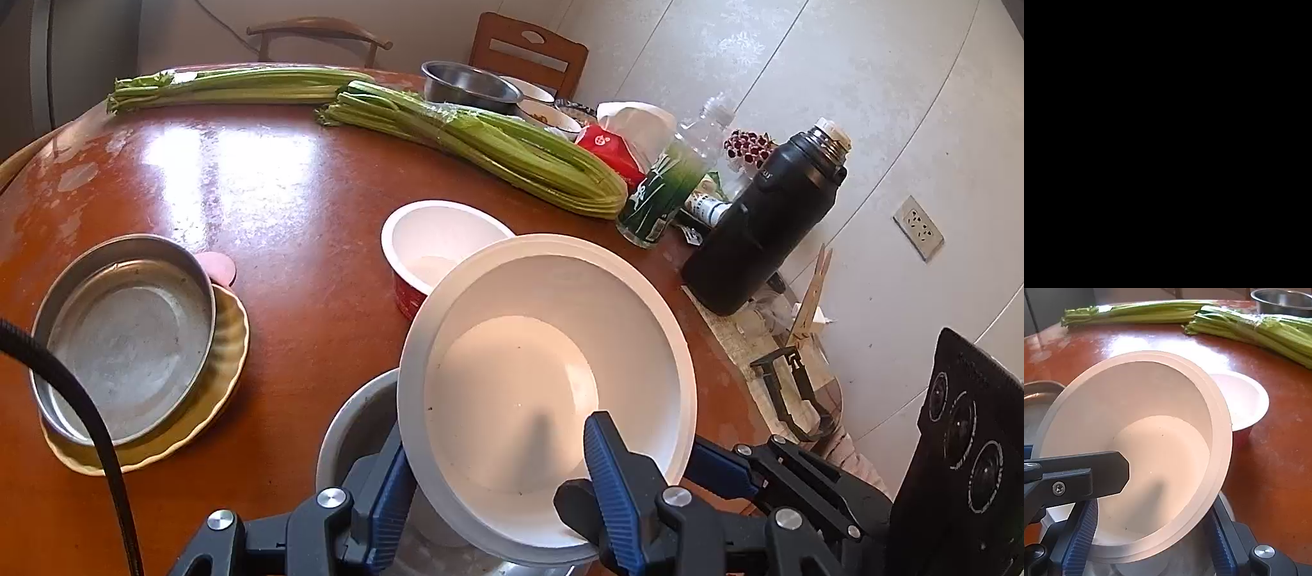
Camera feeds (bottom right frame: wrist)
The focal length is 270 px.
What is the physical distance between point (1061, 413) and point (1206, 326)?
444mm

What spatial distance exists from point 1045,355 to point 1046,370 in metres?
0.088

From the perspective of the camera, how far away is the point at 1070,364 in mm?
494

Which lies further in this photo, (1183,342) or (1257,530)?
(1183,342)

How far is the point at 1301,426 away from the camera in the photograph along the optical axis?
306 millimetres

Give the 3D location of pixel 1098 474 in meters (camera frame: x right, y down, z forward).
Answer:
(-0.028, 0.017, 0.108)

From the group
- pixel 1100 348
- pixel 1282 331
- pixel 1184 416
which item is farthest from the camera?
pixel 1100 348

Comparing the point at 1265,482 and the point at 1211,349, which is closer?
the point at 1265,482

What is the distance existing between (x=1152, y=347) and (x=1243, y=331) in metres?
0.174

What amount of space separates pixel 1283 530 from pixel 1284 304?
1.717 feet

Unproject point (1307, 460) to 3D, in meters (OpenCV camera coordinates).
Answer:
(0.151, 0.031, 0.266)

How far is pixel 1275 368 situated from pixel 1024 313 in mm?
942

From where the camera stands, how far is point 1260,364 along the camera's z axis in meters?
0.421

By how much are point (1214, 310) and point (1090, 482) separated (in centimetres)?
50.1

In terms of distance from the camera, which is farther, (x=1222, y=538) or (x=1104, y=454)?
(x=1104, y=454)

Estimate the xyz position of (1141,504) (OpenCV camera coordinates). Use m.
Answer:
(-0.014, 0.040, 0.147)

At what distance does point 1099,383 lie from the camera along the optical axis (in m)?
0.150

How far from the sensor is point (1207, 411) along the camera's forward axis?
0.121 m

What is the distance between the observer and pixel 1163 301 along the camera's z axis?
0.580 metres

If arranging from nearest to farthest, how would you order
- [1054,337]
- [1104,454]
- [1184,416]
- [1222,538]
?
1. [1222,538]
2. [1104,454]
3. [1184,416]
4. [1054,337]

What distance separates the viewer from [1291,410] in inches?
12.97

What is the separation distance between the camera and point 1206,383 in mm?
120

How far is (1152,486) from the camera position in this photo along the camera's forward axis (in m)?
0.151
